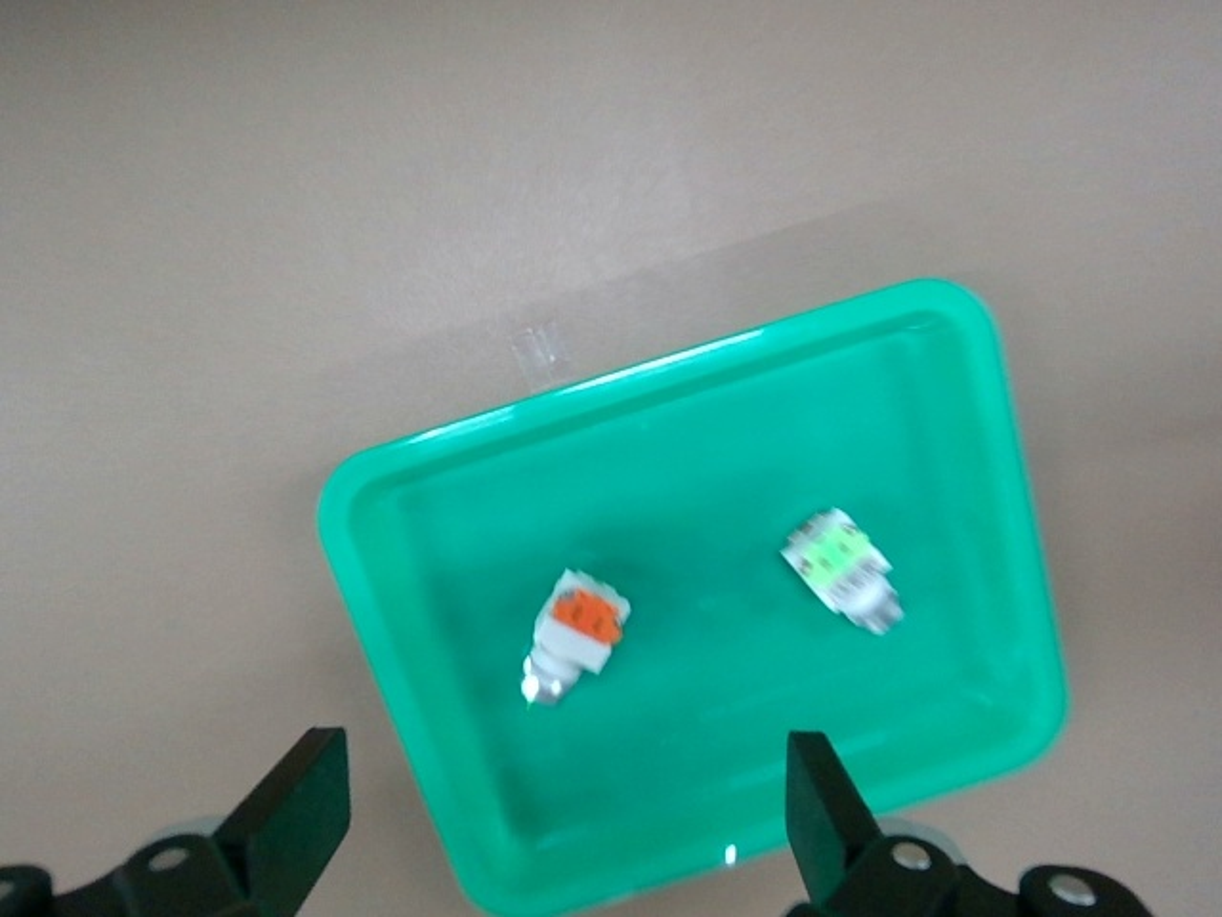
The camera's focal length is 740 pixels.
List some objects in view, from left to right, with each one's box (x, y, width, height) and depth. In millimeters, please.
1. green plastic tray: [319, 281, 746, 636]; 377 mm
2. white orange plastic connector: [521, 569, 109, 134]; 357 mm

